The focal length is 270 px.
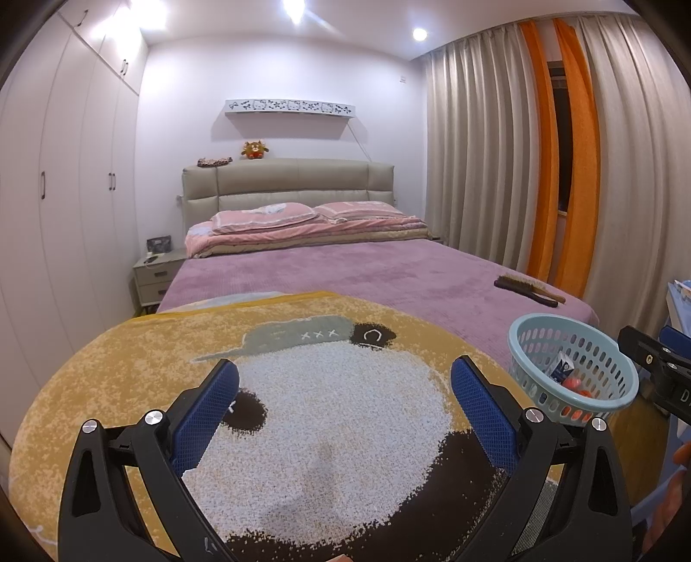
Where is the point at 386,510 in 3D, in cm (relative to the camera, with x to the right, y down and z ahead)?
(2.6, 14.3, 12.4)

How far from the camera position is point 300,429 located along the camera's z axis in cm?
18.9

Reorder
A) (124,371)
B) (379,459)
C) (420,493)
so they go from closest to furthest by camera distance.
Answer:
(420,493) < (379,459) < (124,371)

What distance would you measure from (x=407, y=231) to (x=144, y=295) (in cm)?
211.4

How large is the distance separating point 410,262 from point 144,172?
7.367ft

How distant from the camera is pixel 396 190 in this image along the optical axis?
2.62 metres

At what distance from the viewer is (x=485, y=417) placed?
2.90 inches

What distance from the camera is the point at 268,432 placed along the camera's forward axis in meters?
0.18

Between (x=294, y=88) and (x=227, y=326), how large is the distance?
241.7 cm

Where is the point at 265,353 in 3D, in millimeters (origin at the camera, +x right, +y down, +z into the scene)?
(-89, 74, 280)

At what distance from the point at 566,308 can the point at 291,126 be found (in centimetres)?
238.7

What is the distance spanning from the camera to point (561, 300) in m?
0.86

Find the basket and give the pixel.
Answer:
(572, 368)

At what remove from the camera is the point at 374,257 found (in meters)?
1.42

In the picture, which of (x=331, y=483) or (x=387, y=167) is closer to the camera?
(x=331, y=483)

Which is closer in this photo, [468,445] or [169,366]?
[468,445]

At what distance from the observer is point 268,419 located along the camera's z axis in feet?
0.64

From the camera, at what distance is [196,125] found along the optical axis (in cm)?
168.7

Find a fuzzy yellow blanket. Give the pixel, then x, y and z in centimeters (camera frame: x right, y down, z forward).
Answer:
[173,363], at (-19.7, 8.8, 24.9)
